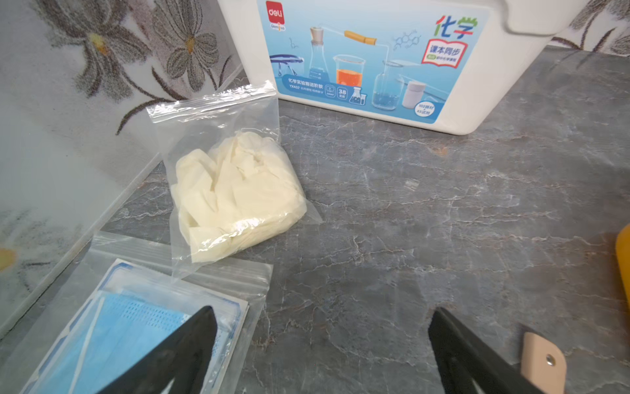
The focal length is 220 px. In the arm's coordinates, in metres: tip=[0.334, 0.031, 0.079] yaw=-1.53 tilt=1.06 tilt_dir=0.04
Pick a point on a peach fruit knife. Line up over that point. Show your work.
Peach fruit knife: at (542, 361)
Spot straight below the gripper: (319, 331)
Offset right in the image ≈ 0.146 m
Offset up in the image ≈ -0.017 m
Image right, in the arm's axes = (cos(yaw), sin(yaw)) = (cos(-1.53), sin(-1.53)) = (0.041, -0.999)
Image up, in the arm's axes = (-sin(yaw), cos(yaw)) = (0.999, 0.041)
Move = offset right × image right + offset up × image up = 0.146 × (0.041, -0.999) + (-0.017) × (0.999, 0.041) = (-0.011, -0.147) m
New position = tip + move = (0.334, 0.031) + (-0.011, -0.147) = (0.323, -0.116) m
Distance to move = √((-0.011)² + (-0.147)²) = 0.147 m
Lined up before moving (within 0.02 m)? 0.147 ≥ 0.02, so no
